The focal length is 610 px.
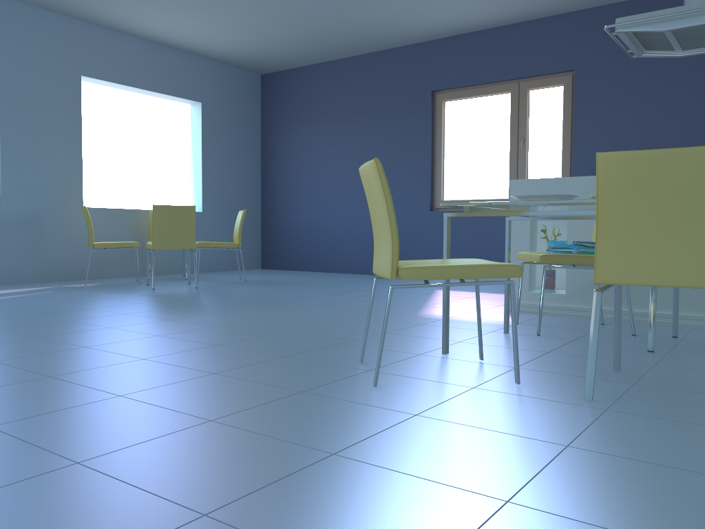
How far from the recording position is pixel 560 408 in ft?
5.46

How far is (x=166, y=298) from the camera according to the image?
436cm

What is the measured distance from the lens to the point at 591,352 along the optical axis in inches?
68.2

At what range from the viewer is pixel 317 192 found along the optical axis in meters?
7.38

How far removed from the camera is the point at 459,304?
4124mm

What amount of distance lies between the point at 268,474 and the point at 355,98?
626 centimetres

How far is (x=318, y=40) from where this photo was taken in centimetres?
643

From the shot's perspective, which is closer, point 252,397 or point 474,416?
point 474,416

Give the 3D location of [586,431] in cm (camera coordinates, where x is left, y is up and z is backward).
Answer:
(-56, -40, -147)

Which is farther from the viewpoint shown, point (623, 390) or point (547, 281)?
point (547, 281)

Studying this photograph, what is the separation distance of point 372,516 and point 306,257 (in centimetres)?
655

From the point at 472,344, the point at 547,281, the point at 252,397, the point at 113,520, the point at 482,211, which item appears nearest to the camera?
the point at 113,520

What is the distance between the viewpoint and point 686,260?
160cm

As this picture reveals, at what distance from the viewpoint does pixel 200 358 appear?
2.29m

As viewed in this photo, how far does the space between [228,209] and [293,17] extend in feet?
8.44

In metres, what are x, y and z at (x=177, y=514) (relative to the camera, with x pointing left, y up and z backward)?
(0.29, -0.42, -1.02)

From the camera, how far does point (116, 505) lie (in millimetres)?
1053

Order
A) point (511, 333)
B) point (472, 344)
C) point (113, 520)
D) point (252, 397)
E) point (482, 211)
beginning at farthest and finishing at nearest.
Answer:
point (511, 333) → point (472, 344) → point (482, 211) → point (252, 397) → point (113, 520)

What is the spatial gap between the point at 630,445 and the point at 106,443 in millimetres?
1173

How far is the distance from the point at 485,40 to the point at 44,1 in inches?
161

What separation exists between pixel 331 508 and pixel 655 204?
3.84 ft

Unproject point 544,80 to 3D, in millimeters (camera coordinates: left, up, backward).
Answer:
(-1813, 1742, -5773)

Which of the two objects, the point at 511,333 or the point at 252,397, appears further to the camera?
the point at 511,333
